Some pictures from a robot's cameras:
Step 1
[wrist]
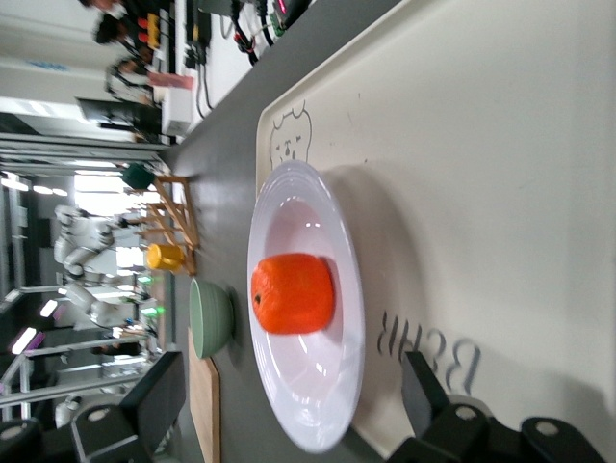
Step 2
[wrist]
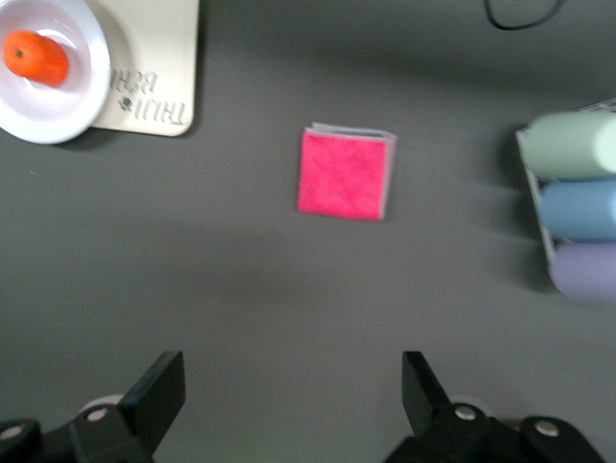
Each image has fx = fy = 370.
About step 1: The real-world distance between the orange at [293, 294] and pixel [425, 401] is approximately 165 millimeters.
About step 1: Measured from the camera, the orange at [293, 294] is 272 millimeters away.
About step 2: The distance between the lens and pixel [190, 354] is 610 millimeters.
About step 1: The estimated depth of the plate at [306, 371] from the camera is 311 millimeters.
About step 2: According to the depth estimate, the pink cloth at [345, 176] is 511 millimeters from the camera.
